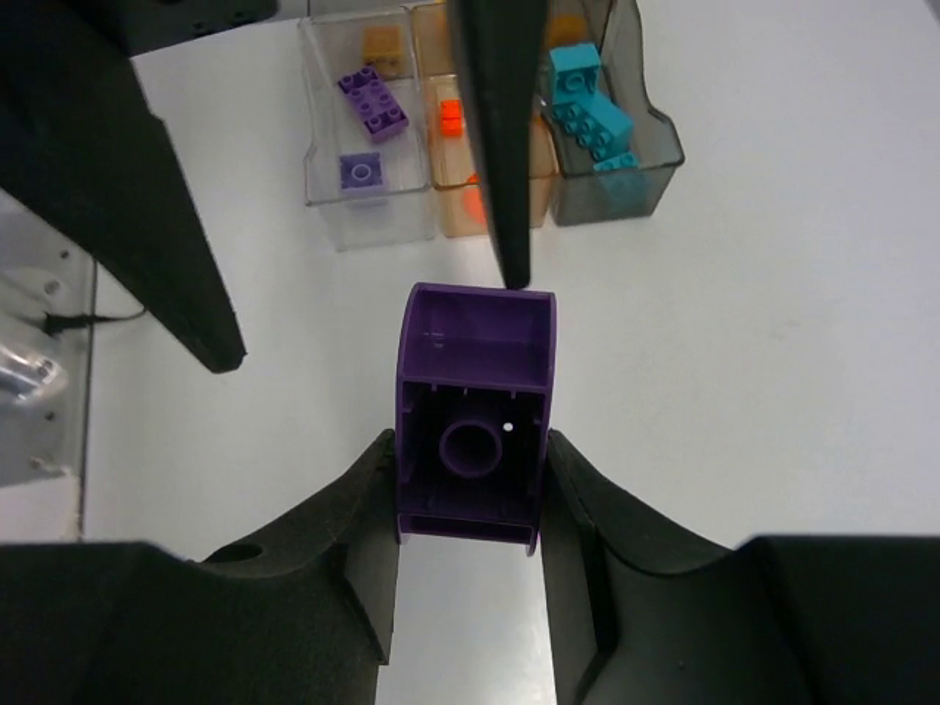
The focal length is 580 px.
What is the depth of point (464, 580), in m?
0.340
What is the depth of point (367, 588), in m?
0.095
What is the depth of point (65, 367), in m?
0.382
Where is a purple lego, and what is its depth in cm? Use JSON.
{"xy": [478, 345], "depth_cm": 13.6}
